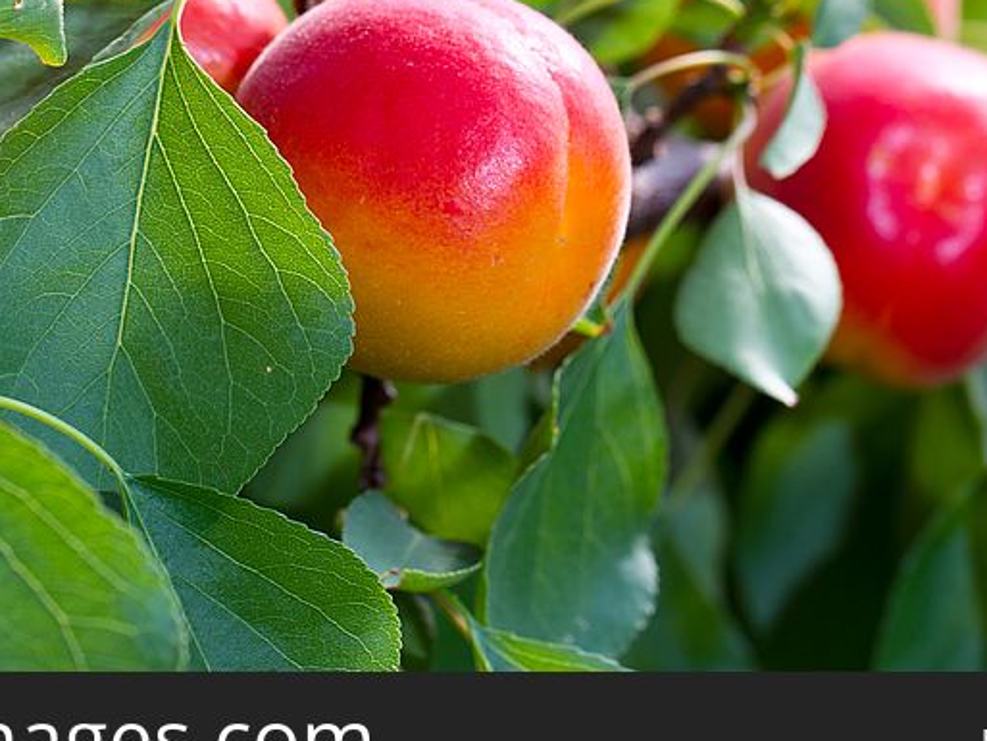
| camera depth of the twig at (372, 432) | 36.4 cm |
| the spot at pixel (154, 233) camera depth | 31.9 cm |
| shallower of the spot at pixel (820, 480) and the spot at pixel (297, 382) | the spot at pixel (297, 382) |
